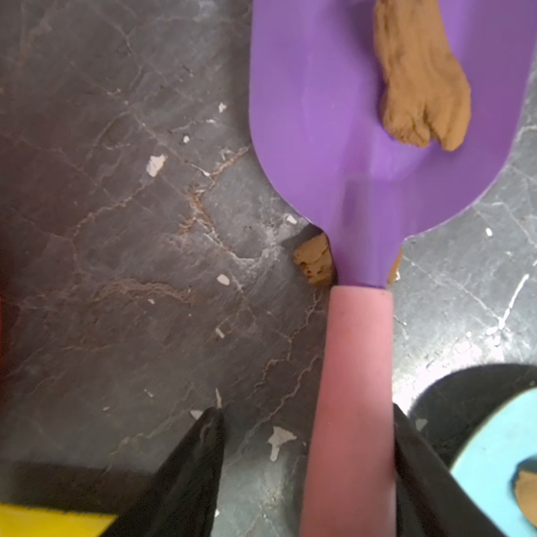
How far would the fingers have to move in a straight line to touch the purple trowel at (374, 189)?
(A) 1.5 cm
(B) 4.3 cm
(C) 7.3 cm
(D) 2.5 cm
C
